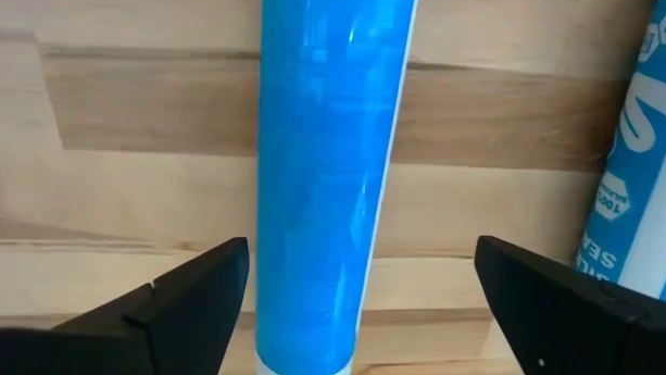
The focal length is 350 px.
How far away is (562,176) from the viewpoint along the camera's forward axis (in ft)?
0.55

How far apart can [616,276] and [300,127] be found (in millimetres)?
158

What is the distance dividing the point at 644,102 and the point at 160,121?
0.624 ft

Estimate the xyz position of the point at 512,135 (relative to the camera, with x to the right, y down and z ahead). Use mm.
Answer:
(80, -23, 157)

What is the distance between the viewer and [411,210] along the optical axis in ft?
0.55

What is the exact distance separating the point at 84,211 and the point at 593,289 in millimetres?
180

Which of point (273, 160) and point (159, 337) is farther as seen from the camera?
point (273, 160)

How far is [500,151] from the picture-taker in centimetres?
16.0

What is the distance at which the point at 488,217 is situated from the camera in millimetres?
174

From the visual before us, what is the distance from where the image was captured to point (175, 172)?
14.8cm

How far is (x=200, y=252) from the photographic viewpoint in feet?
0.54

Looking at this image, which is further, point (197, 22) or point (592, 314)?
point (197, 22)

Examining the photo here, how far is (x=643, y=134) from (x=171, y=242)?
20.4cm

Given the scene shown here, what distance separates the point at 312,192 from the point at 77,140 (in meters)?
0.10

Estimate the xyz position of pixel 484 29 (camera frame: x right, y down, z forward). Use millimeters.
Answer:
(59, -62, 137)

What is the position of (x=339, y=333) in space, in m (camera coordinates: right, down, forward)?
(0.003, 0.057, 0.136)

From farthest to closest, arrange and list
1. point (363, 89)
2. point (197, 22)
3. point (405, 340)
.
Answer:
point (405, 340) > point (197, 22) > point (363, 89)

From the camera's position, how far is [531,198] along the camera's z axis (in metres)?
0.17

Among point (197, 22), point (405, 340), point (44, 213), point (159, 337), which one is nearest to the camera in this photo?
point (159, 337)

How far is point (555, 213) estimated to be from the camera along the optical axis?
17.7cm

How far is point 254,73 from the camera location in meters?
0.14

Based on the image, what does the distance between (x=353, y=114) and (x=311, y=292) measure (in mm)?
65

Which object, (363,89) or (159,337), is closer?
(159,337)
